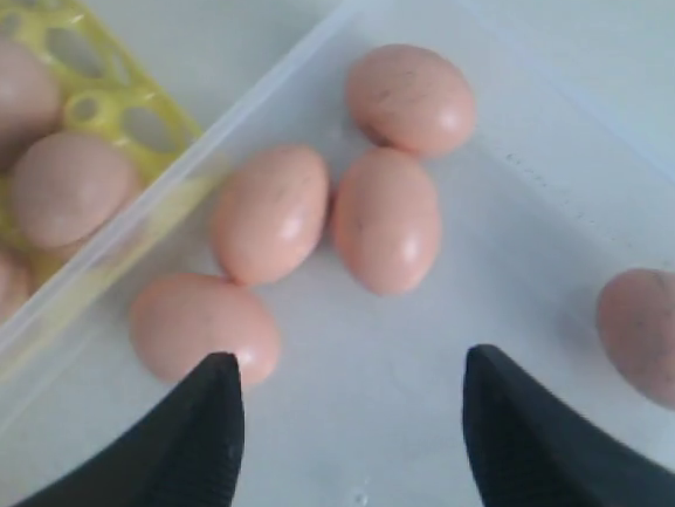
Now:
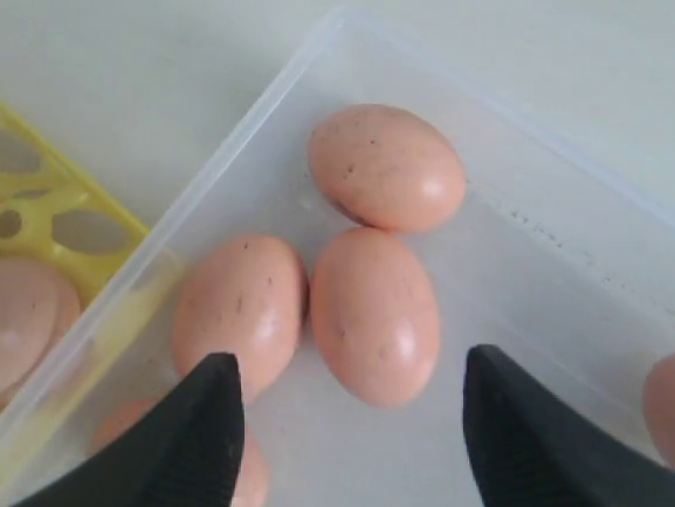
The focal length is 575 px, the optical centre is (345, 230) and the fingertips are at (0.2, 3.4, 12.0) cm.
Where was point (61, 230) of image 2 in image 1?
[128, 121]
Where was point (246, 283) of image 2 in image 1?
[284, 180]
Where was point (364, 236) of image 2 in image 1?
[387, 154]
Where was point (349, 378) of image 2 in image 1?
[360, 268]
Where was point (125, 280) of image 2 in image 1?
[179, 171]
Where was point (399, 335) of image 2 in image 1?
[408, 234]
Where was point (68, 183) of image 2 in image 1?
[138, 83]
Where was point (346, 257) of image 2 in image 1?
[371, 168]
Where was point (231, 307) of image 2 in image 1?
[270, 198]
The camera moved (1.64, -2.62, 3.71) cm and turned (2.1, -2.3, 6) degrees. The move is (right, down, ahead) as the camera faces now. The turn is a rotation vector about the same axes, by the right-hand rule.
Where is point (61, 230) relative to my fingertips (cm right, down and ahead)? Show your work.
In image 1: (128, 121)
Lens distortion: small
Corrected for the turn = (128, 121) rotated by (-2.1, 2.3, -6) degrees = (146, 166)
Parallax in x = 146 - 61 = 85 px
Pixels from centre = 146 - 345 = -199 px
Depth = (focal length × move right - pixels from centre × move ahead) / parallax = (575 × 1.64 - (-199) × 3.71) / 85 = (943 - (-738.29)) / 85 = 1681.29 / 85 = 19.8 cm
Right of the camera = (x - centre x) × depth / focal length = (61 - 345) × 19.8 / 575 = -9.8 cm
Down from the camera = (y - centre y) × depth / focal length = (230 - 230) × 19.8 / 575 = 0.0 cm
From the fingertips = (right, down, depth) - fingertips = (-9.8, 0.0, 19.8) - (0.2, 3.4, 12.0) = (-10.0, -3.4, 7.8) cm
Between the fingers? no
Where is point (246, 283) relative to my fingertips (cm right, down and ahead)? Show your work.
In image 1: (284, 180)
Lens distortion: small
Corrected for the turn = (284, 180) rotated by (-2.1, 2.3, -6) degrees = (304, 207)
Parallax in y = 207 - 283 = -76 px
Pixels from centre = 207 - 230 = -23 px
Depth = (focal length × move down - pixels from centre × move ahead) / parallax = (575 × (-2.62) - (-23) × 3.71) / (-76) = (-1506.5 - (-85.33)) / (-76) = -1421.17 / (-76) = 18.7 cm
Right of the camera = (x - centre x) × depth / focal length = (246 - 345) × 18.7 / 575 = -3.2 cm
Down from the camera = (y - centre y) × depth / focal length = (283 - 230) × 18.7 / 575 = 1.7 cm
From the fingertips = (right, down, depth) - fingertips = (-3.2, 1.7, 18.7) - (0.2, 3.4, 12.0) = (-3.4, -1.7, 6.7) cm
Between the fingers? no
